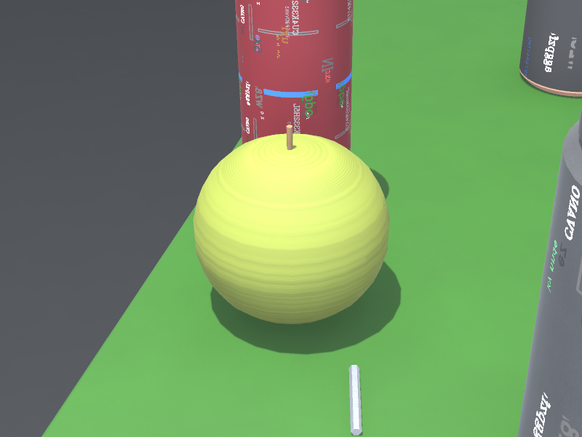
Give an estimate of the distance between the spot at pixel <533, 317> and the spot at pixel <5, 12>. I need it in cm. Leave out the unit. 225
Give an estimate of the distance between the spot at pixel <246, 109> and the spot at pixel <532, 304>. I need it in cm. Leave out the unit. 16
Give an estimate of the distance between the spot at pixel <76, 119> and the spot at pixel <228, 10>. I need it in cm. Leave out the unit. 65
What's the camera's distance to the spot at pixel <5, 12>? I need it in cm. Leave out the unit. 243
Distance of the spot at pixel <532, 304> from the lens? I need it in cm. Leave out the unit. 43
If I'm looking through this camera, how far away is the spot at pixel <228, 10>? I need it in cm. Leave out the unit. 241
